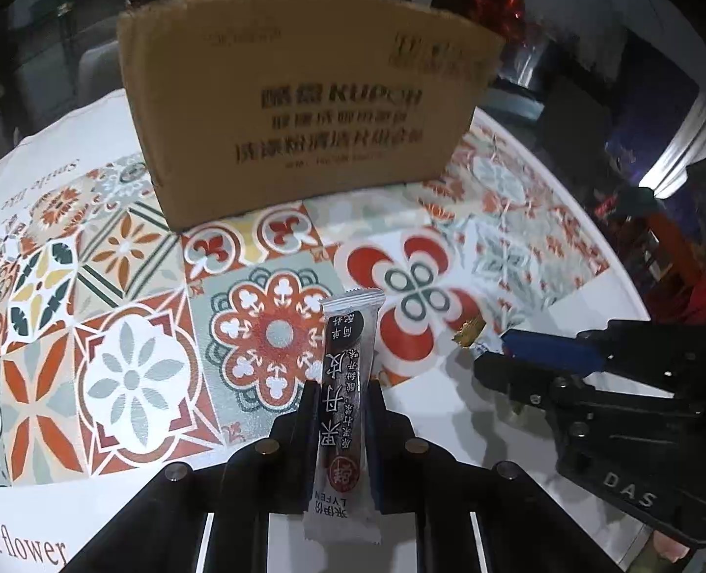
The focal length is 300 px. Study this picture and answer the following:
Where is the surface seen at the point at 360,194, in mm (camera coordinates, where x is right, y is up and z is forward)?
(7, 74, 234)

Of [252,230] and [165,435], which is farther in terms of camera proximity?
[252,230]

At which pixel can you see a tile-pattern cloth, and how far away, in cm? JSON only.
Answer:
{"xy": [123, 323], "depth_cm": 14.4}

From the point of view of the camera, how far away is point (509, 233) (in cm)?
25.0

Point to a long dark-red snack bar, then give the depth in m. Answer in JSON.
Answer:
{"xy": [347, 372], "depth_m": 0.115}

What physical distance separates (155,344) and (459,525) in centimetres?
16.7

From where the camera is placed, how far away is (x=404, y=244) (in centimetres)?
21.4

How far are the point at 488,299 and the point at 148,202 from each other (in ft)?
0.892

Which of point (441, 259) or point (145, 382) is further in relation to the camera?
point (441, 259)

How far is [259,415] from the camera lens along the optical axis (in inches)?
5.34

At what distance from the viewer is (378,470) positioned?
0.070m

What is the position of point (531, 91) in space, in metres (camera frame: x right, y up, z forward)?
(1.886, 2.100, 2.278)

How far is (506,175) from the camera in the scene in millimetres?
312

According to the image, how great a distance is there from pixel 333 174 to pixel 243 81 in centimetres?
10.0

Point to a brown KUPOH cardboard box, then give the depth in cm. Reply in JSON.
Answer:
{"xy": [315, 108], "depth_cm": 15.1}

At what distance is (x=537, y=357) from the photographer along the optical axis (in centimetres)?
12.9

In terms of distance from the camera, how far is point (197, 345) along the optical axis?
0.485 ft

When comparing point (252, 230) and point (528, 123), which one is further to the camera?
point (528, 123)

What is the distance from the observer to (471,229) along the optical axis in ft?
0.786

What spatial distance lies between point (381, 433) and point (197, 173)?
0.539ft
